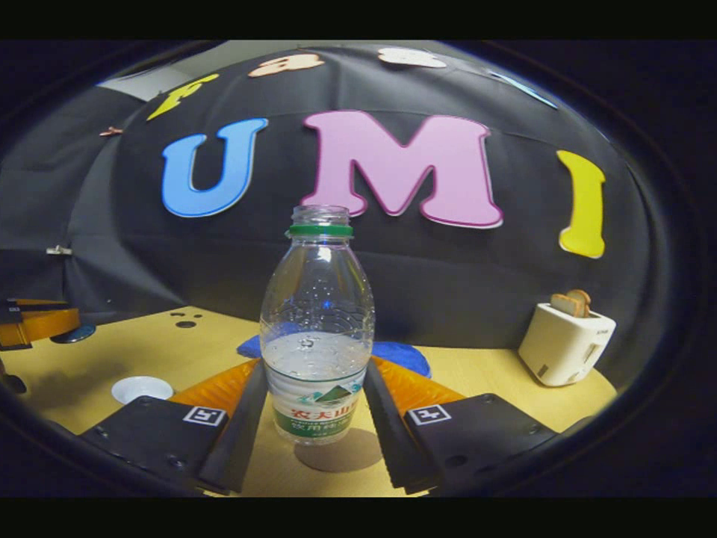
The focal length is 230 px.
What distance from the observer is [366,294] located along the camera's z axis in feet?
0.388

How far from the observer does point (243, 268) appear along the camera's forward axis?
49.0 centimetres

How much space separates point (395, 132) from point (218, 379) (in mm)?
492

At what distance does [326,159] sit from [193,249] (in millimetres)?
439

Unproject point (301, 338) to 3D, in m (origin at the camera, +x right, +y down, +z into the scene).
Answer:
(-0.027, 0.037, 0.101)

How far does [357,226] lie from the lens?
43.0 centimetres

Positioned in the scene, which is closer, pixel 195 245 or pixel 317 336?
pixel 317 336

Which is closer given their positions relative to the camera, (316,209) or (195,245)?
(316,209)

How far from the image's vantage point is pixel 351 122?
36.0 cm

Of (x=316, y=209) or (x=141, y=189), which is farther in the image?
(x=141, y=189)

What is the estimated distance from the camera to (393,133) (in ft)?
1.182

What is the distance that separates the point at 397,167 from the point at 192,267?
0.593m

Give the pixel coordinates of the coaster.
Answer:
[337,455]

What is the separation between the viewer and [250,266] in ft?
1.590

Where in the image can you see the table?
(508, 377)

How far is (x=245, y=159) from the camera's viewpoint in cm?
40.2

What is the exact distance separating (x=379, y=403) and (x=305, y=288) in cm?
7.6

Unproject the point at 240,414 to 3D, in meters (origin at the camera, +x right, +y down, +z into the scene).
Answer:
(-0.046, 0.068, 0.064)

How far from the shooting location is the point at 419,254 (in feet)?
1.418
